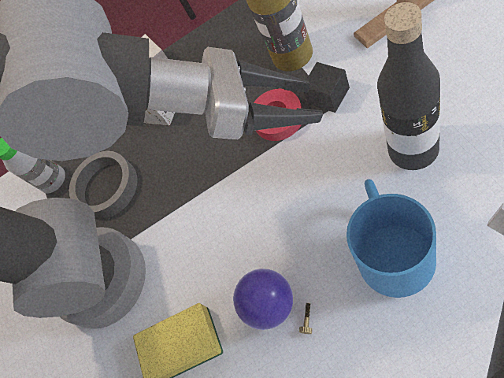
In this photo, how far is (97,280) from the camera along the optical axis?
56.9 cm

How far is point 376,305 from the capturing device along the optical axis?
1.862 feet

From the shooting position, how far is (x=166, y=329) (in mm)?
602

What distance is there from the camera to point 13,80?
1.194 ft

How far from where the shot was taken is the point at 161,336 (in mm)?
600

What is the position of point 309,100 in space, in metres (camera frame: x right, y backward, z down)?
(0.077, -0.689, -0.118)

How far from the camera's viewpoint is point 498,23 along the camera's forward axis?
66.6 cm

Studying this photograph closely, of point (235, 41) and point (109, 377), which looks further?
point (235, 41)

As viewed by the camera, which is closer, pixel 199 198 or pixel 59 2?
pixel 59 2

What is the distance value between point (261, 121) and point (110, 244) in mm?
324

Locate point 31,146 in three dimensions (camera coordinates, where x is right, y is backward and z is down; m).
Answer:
(-0.176, -0.411, -0.034)

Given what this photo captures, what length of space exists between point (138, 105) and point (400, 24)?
226mm

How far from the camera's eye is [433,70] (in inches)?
19.26

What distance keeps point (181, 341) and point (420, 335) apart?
0.26m

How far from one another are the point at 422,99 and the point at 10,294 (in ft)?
1.97

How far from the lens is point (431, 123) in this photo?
0.54 m

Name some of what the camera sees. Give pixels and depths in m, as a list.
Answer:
- bottle (32, 168): 0.727 m
- sponge (178, 343): 0.590 m

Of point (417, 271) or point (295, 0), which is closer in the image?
point (417, 271)
